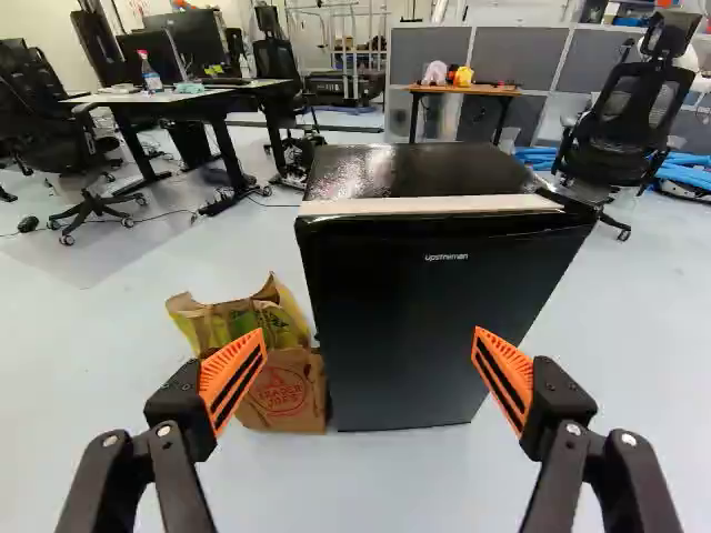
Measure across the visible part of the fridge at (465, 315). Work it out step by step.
Actual size ≈ 81.9 cm
Edges: (458, 142), (470, 421)
Size in the image = √((470 − 458)² + (421 − 142)²) = 279 px
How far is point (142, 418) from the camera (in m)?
0.90
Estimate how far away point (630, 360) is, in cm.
104.5
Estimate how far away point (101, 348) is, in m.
1.11
